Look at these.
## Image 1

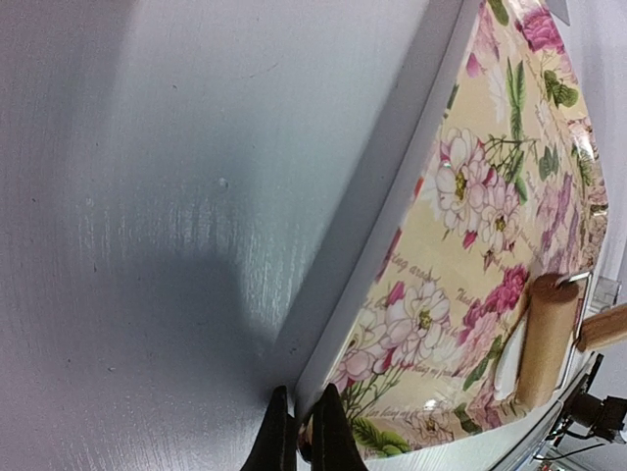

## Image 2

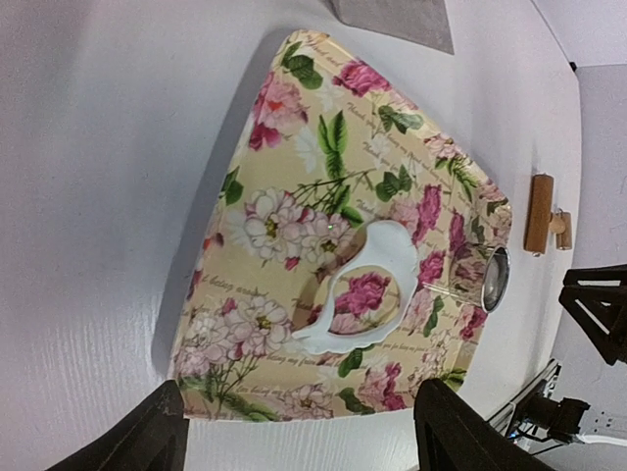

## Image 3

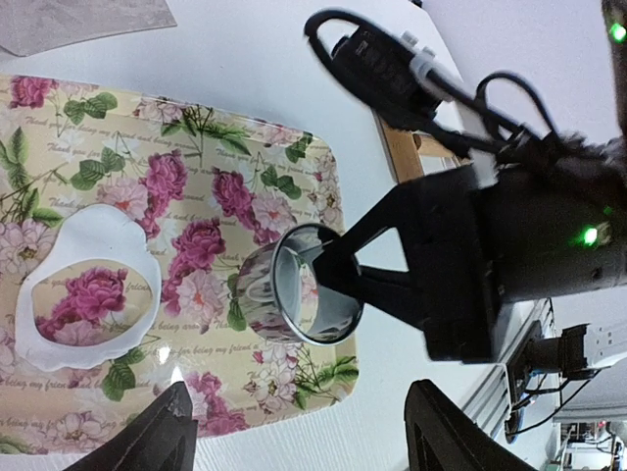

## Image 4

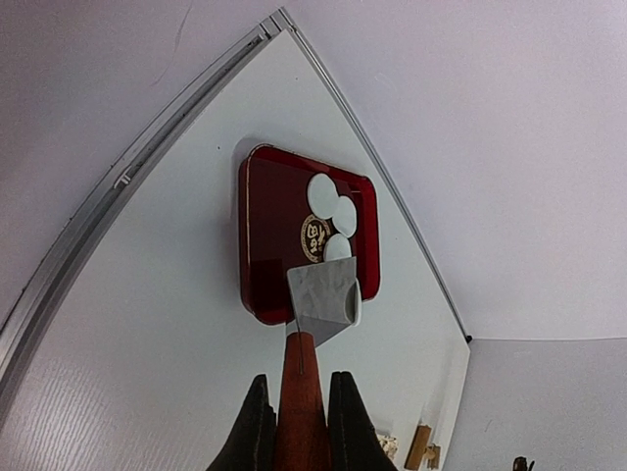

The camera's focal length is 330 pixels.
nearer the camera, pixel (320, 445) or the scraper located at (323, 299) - pixel (320, 445)
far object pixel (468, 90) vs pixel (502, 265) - pixel (502, 265)
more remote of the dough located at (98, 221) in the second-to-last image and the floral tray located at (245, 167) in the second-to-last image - the floral tray
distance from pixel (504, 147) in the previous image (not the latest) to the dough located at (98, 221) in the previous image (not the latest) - 0.199 m
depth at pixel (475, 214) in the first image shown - 0.121 m
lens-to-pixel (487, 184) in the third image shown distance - 0.108 m
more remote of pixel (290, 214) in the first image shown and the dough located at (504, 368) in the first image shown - the dough located at (504, 368) in the first image shown
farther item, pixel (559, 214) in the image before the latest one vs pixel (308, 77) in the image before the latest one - pixel (308, 77) in the image before the latest one
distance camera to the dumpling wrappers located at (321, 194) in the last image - 0.395 m
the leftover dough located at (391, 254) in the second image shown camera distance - 0.212 m
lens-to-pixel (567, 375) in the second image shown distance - 0.590 m
